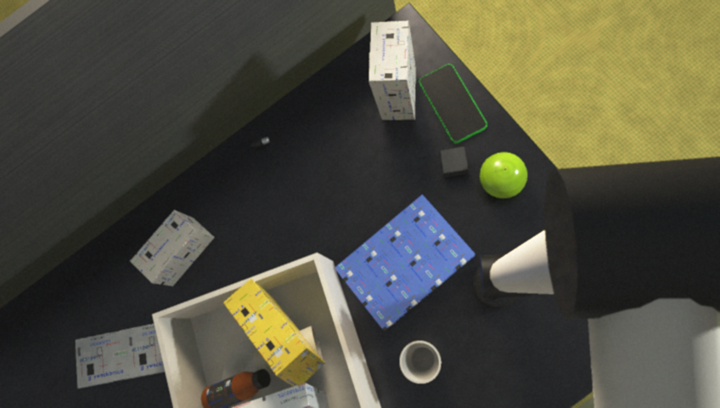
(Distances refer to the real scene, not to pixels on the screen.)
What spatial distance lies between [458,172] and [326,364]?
0.416m

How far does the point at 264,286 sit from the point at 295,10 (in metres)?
0.524

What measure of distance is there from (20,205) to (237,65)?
48.4 cm

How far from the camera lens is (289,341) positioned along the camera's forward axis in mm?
815

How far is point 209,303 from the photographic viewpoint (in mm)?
938

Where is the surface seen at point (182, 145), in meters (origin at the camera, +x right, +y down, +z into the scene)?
(-0.385, -0.126, 1.168)

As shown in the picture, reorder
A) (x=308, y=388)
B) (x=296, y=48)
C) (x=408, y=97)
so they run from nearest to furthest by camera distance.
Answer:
(x=308, y=388) → (x=408, y=97) → (x=296, y=48)

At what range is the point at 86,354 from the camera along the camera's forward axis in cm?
99.6

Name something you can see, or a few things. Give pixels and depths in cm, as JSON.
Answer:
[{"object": "box", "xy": [392, 70], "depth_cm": 87.0}, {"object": "bottle", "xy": [235, 389], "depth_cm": 87.9}, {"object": "book", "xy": [404, 262], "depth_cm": 94.8}, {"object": "phone", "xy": [452, 104], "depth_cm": 101.4}]

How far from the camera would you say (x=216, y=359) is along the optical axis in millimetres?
988

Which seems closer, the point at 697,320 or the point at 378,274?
the point at 697,320

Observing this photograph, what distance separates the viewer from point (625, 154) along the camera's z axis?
165.4 cm

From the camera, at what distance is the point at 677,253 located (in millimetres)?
183

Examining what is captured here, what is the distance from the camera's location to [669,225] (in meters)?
0.184

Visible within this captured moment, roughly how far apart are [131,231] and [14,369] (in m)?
0.347

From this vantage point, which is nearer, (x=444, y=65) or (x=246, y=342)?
(x=246, y=342)

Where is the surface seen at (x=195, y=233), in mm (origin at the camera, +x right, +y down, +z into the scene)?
(-298, 53, 975)

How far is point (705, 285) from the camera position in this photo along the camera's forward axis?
0.185 metres
